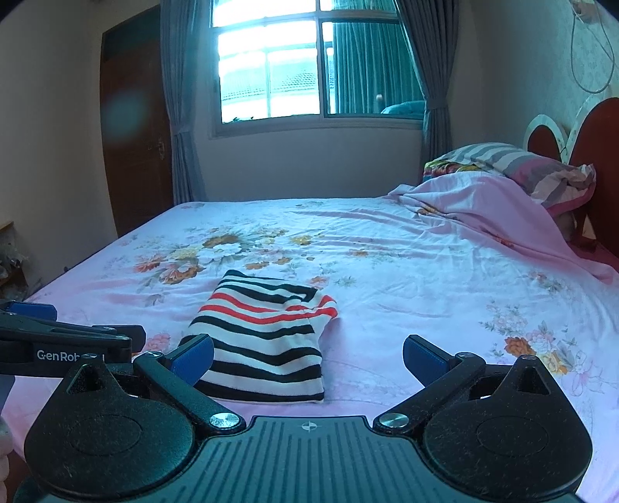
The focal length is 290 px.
The z-distance from the camera to the point at (400,489) is four centimetres.
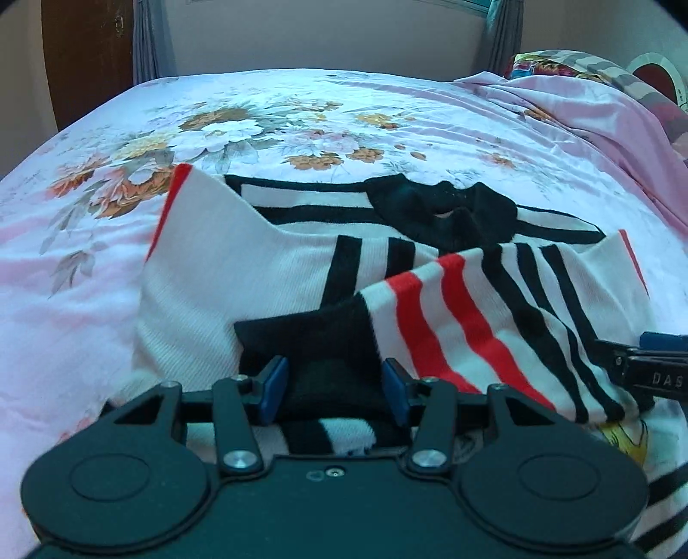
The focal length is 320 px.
The z-distance from the camera to the point at (232,115) is forty-six centimetres.
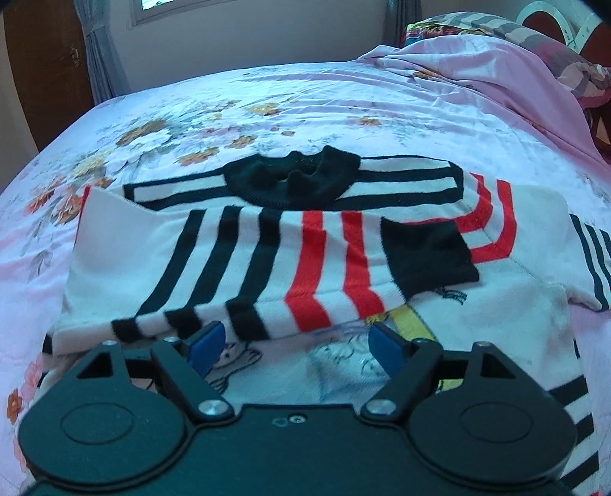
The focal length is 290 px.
The z-distance from the camera to the point at (250,286) is twenty centimetres.
